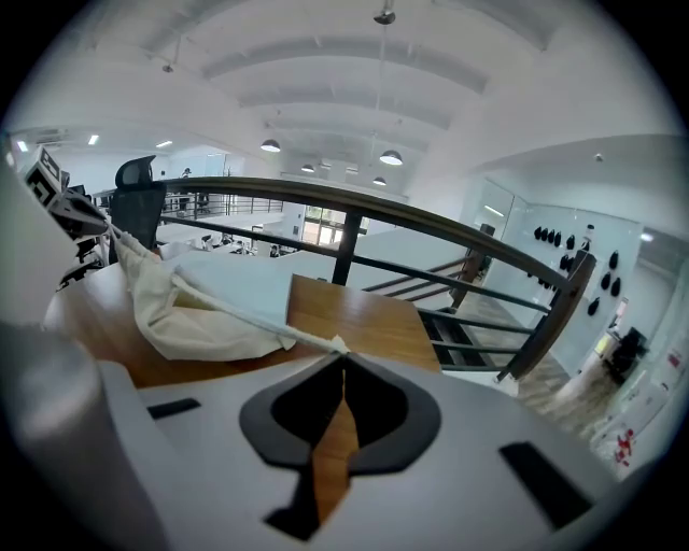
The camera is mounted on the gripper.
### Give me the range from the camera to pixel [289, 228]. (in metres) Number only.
7.928

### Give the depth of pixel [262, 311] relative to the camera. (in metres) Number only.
0.232

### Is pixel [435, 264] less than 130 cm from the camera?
no

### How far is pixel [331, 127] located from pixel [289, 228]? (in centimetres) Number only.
516.8

